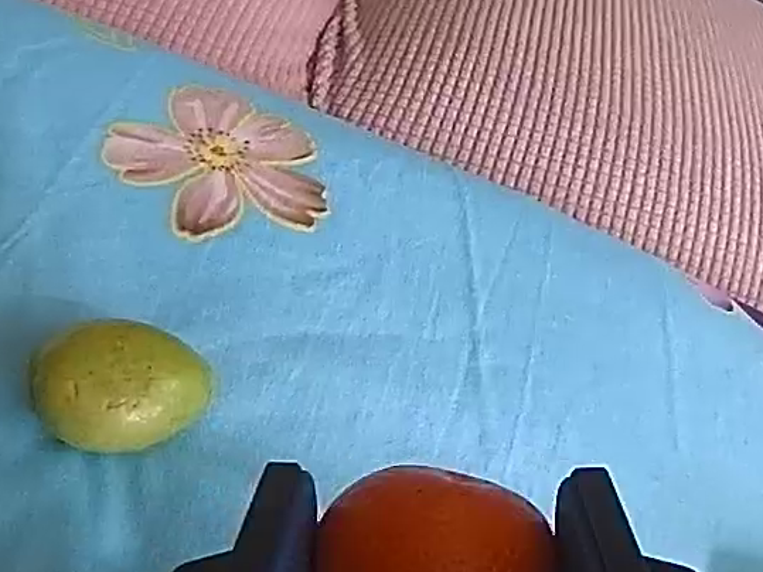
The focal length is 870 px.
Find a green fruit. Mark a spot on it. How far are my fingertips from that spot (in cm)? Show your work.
Where the fingertips would meet: pixel (424, 485), depth: about 13.1 cm
Green fruit: pixel (115, 388), depth: about 22.3 cm
Ahead = object depth - fingertip depth = 22.3 - 13.1 = 9.2 cm
Right of the fingertips: about -8.4 cm
Down from the fingertips: about 0.0 cm
Distance = sqrt(ahead^2 + right^2 + down^2) = sqrt(9.2^2 + (-8.4)^2 + 0.0^2) = 12.5 cm
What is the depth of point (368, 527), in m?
0.110
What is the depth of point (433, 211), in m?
0.355
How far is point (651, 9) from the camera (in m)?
0.591
